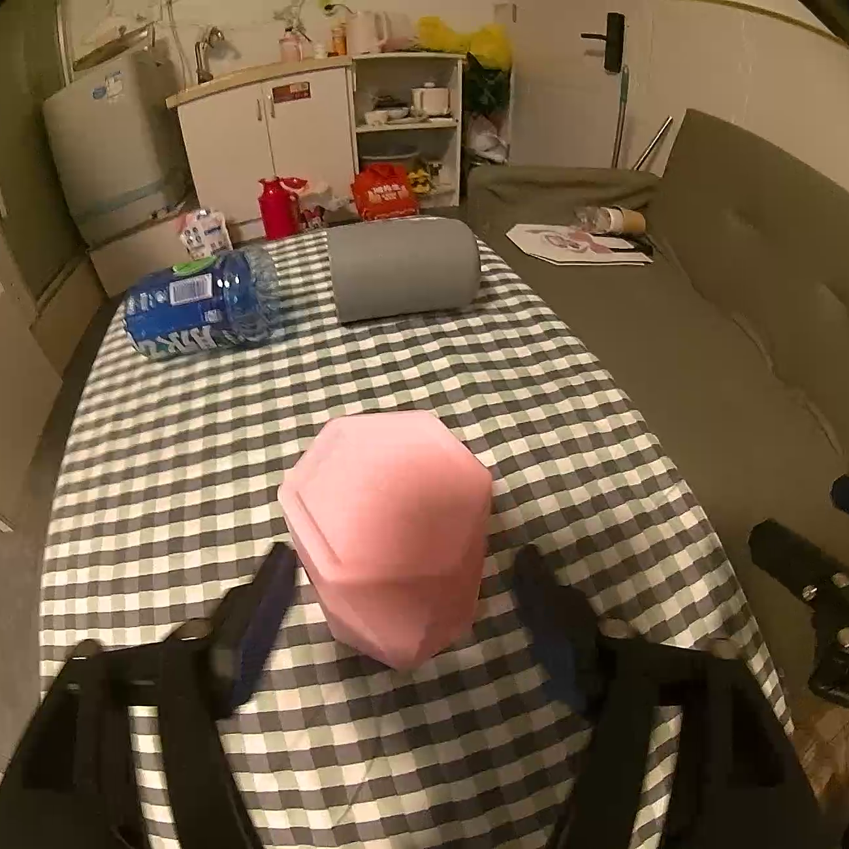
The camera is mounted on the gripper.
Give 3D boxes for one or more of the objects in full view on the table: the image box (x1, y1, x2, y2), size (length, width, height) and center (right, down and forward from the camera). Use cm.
- pink faceted pot: [278, 411, 492, 669], [5.9, 4.8, 9.4], [-0.8, 4.9, 12.6] cm

